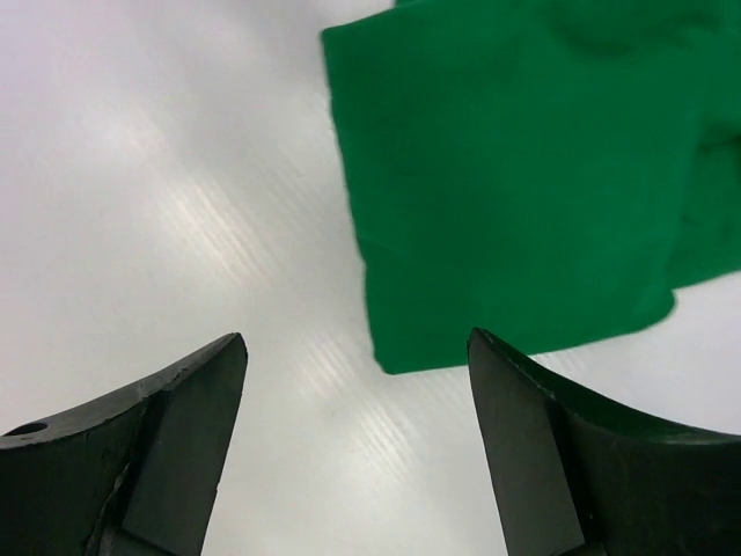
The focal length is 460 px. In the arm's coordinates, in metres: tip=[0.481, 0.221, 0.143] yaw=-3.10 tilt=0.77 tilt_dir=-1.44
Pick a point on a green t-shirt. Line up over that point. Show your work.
Green t-shirt: at (521, 174)
Going straight down, the gripper lands at: (381, 295)
Error right in the picture ≈ 0.075 m
Error up in the picture ≈ 0.064 m
Picture right, in the arm's axes = (cos(yaw), sin(yaw)) = (cos(-3.10), sin(-3.10)) = (-0.999, -0.042)
Picture up, in the arm's axes = (-sin(yaw), cos(yaw)) = (0.042, -0.999)
Move = error right × picture right + error up × picture up = 0.075 × (-0.999, -0.042) + 0.064 × (0.042, -0.999) = (-0.072, -0.067) m
New position = tip + move = (0.481, 0.221) + (-0.072, -0.067) = (0.409, 0.154) m
Length of the move = √((-0.072)² + (-0.067)²) = 0.098 m
Lined up to begin with (within 0.02 m)? 0.098 ≥ 0.02, so no
